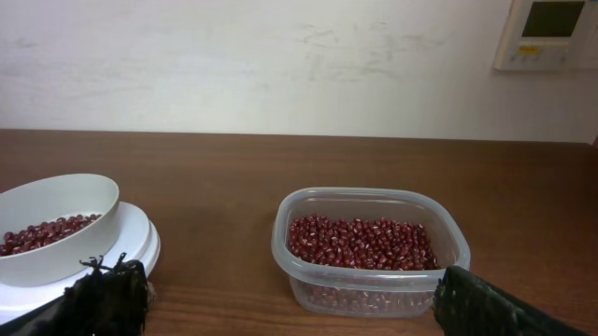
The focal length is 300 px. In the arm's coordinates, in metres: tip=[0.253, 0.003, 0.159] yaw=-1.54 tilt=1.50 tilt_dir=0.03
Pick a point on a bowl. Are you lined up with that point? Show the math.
Bowl: at (349, 292)
Going straight down, the gripper lands: below the image
Gap right in the image ≈ 0.041 m
Gap up in the image ≈ 0.094 m
Image right, in the arm's axes = (cos(yaw), sin(yaw)) = (cos(-1.54), sin(-1.54)) = (0.031, -1.000)
Image up, in the arm's axes = (-sin(yaw), cos(yaw)) = (1.000, 0.031)
Move = gap right × image right + gap up × image up = 0.041 × (0.031, -1.000) + 0.094 × (1.000, 0.031) = (0.095, -0.038) m
New position = tip + move = (0.253, 0.003) + (0.095, -0.038) = (0.348, -0.035) m
Length of the move = √(0.095² + (-0.038)²) = 0.102 m
Lined up (within 0.02 m)? 0.102 ≥ 0.02, so no
